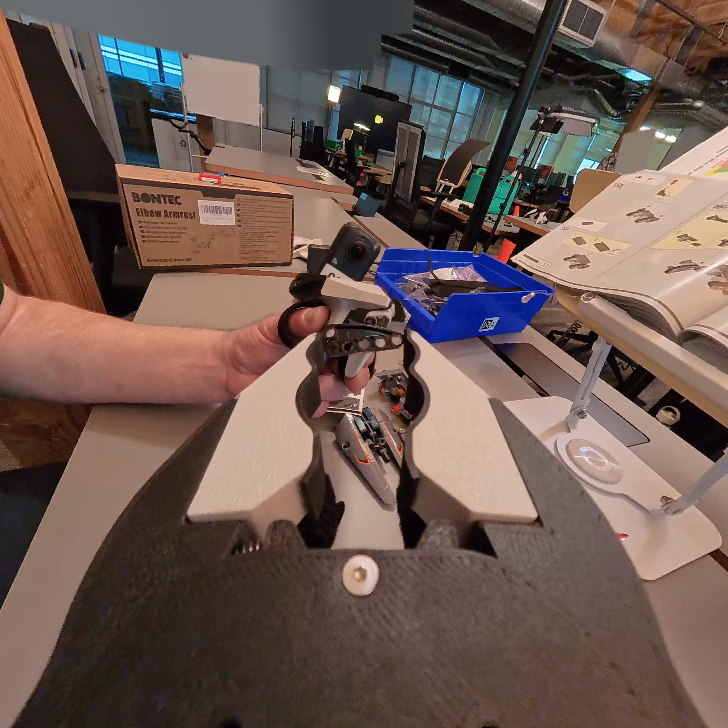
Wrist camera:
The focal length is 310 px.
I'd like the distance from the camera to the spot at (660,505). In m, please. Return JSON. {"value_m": 0.344}
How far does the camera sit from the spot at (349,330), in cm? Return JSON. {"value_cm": 15.7}
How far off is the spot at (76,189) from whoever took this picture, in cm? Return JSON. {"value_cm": 83.3}
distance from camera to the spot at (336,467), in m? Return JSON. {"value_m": 0.313}
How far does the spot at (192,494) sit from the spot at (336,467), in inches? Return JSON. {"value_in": 10.2}
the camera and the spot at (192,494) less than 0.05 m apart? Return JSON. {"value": false}
